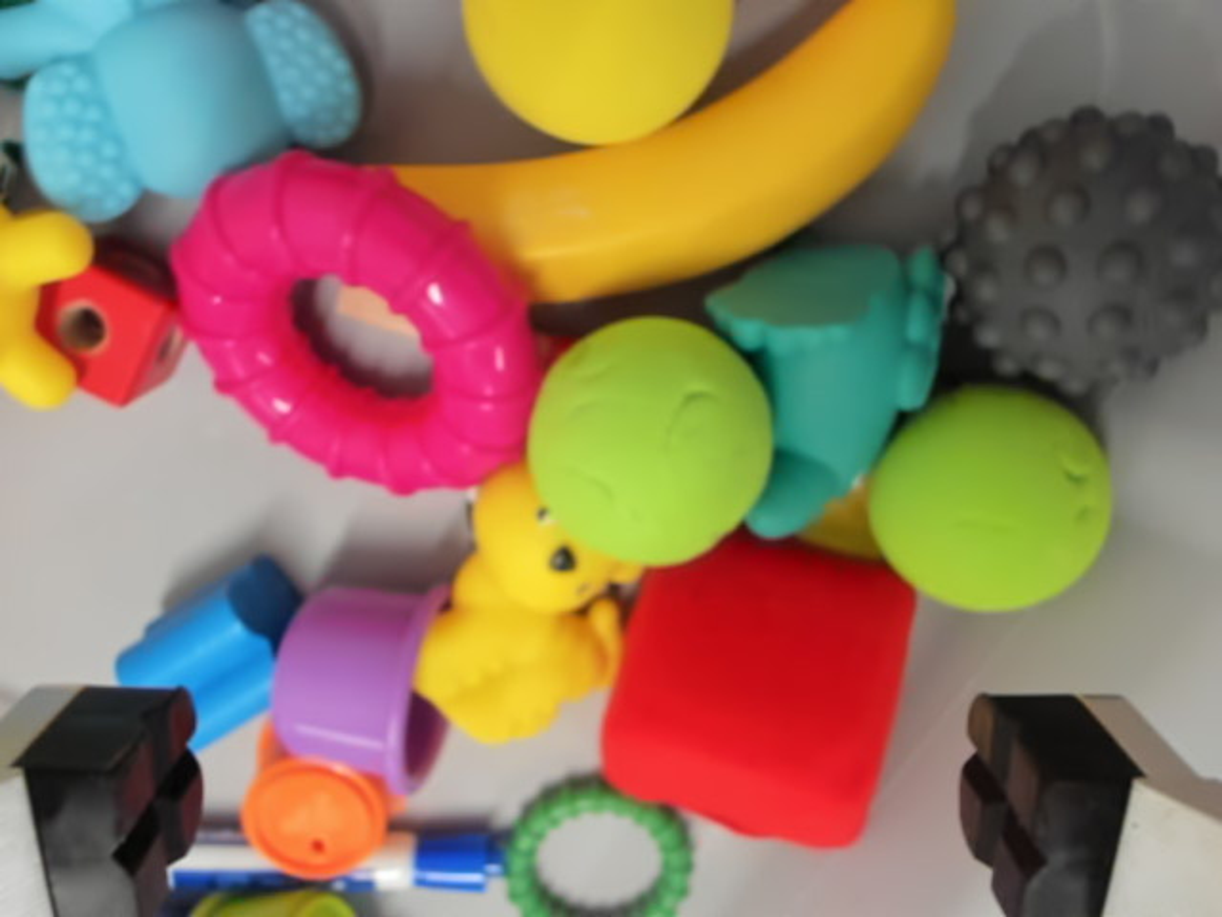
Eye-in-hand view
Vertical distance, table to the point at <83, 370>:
3.4 cm
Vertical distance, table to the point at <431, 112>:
0.0 cm
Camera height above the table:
27.9 cm
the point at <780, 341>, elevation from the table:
5.4 cm
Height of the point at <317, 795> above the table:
3.3 cm
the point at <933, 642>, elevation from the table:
1.5 cm
